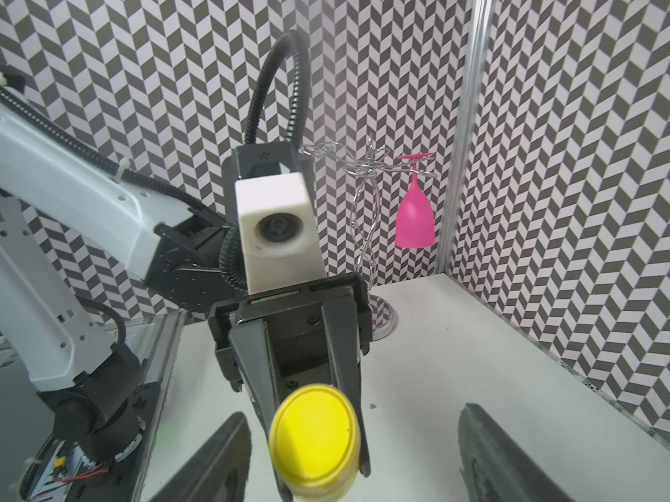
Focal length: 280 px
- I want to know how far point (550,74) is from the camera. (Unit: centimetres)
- Around 50.7 cm
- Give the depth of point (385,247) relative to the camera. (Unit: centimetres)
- Around 79.0 cm
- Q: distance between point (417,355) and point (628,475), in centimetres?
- Around 32.1 cm
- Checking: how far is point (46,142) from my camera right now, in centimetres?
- Around 22.4 cm
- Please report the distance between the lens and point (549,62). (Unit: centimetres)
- Around 50.4 cm
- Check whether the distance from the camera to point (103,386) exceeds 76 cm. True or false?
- False
